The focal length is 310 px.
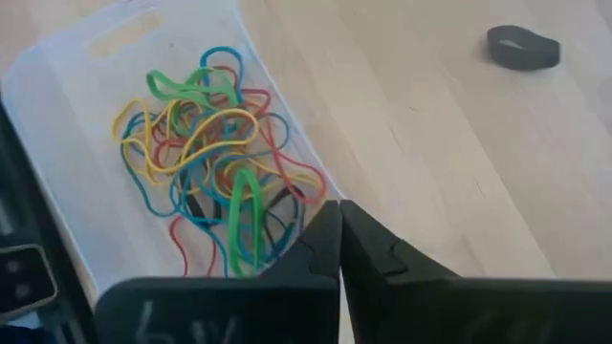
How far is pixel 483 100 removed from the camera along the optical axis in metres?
0.247

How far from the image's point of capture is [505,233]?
236mm

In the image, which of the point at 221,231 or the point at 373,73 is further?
the point at 373,73

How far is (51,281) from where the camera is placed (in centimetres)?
22.0

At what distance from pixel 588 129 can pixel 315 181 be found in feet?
0.726

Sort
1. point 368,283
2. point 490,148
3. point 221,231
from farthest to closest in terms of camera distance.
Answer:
point 490,148, point 221,231, point 368,283

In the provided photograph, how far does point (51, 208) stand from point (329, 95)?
0.235 metres

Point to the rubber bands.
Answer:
[207,157]

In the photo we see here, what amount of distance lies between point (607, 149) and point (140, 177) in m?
0.367

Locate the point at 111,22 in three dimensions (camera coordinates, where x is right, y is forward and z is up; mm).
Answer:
(-161, 255, 124)

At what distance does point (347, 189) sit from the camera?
240 mm

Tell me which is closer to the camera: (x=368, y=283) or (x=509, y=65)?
(x=368, y=283)

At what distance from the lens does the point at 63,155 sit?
0.244 meters

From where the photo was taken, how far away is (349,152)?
0.243 m

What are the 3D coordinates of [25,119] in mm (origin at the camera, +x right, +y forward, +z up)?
(-225, 247, 41)

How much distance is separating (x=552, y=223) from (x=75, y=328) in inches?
14.49

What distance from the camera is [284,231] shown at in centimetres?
22.5

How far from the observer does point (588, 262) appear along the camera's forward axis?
23.4 centimetres
